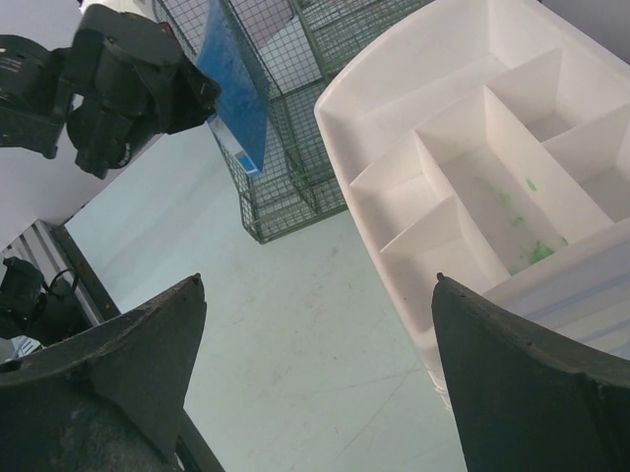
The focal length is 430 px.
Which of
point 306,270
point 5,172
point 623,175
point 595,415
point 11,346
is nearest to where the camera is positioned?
point 595,415

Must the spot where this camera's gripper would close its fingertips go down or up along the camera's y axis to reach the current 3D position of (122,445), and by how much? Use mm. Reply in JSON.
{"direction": "down", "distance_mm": 26}

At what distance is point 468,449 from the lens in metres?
0.112

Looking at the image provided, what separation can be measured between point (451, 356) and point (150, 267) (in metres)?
0.619

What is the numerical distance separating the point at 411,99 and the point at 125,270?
53.4 cm

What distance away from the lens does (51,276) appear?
0.737m

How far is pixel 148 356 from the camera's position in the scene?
9.9 centimetres

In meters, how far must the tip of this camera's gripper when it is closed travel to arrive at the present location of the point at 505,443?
0.077

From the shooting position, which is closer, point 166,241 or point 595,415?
point 595,415

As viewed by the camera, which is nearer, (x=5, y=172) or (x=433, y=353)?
(x=433, y=353)

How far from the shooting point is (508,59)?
32.5cm

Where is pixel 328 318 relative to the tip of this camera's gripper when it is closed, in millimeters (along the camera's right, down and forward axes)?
(15, 81, 359)

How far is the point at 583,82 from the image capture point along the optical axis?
25.0 cm

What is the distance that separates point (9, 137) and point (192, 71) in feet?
0.555

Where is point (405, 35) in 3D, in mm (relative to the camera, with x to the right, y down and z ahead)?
(70, -156, 328)

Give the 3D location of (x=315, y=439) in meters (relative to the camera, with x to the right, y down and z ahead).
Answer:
(0.001, 0.211, 0.438)

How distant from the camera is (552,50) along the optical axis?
0.846 feet

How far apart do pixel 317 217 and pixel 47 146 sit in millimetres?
342

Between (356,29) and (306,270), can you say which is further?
(356,29)

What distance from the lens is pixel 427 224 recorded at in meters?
0.256

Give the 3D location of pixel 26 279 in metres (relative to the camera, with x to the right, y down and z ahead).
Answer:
(-0.386, 0.059, 0.570)

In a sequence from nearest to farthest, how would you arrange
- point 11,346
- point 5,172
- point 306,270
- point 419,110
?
point 419,110
point 306,270
point 11,346
point 5,172

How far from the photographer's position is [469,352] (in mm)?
111

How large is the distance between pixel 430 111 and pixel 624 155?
0.145 meters

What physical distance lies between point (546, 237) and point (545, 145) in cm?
5.7

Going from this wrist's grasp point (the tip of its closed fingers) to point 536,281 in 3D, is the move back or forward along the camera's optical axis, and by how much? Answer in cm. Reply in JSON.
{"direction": "forward", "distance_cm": 4.4}

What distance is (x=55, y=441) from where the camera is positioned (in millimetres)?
65
